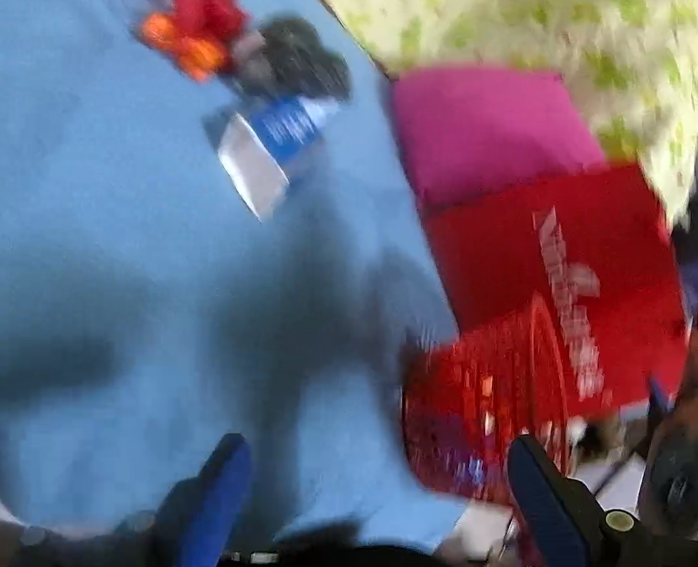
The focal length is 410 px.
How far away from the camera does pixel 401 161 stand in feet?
1.997

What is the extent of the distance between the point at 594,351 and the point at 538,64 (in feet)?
2.202

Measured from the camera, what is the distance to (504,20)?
0.785 meters

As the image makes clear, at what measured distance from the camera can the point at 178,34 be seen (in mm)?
236

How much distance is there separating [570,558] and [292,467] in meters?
0.202

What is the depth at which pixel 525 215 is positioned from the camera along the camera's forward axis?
495 millimetres

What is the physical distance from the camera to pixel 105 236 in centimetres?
18.2

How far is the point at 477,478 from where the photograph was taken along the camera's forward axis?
1.006ft

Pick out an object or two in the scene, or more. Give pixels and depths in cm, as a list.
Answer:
- dark crumpled wad (293, 59): 28.5 cm
- red-orange scrap (188, 23): 23.1 cm
- small blue-and-white box (273, 145): 26.2 cm
- red basket (471, 409): 31.8 cm
- blue cloth (49, 277): 15.0 cm

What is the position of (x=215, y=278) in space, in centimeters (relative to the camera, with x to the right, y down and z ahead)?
(-8.1, -0.4, 23.5)

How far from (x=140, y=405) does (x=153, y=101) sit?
0.197 m

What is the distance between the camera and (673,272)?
0.371 m

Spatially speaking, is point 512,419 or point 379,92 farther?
point 379,92

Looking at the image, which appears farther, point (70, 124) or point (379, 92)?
point (379, 92)

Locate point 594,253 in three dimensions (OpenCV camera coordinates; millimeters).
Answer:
(302, -45, 436)

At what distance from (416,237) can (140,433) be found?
45.2 cm

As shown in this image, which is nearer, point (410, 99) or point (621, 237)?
point (621, 237)

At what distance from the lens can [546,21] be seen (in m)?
0.718
